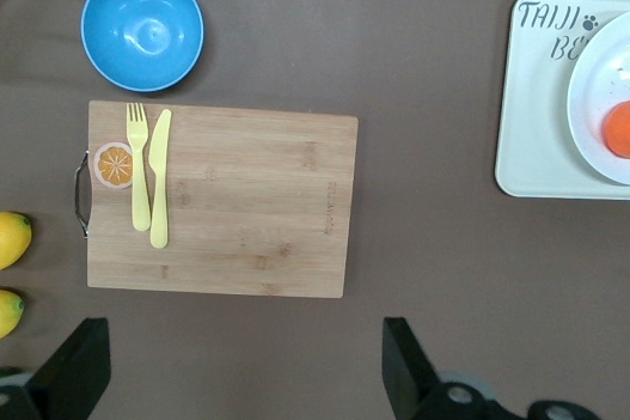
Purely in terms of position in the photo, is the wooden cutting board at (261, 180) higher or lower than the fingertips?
Higher.
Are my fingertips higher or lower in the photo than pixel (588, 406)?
Higher.
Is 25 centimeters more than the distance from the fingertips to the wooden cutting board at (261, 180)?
No.
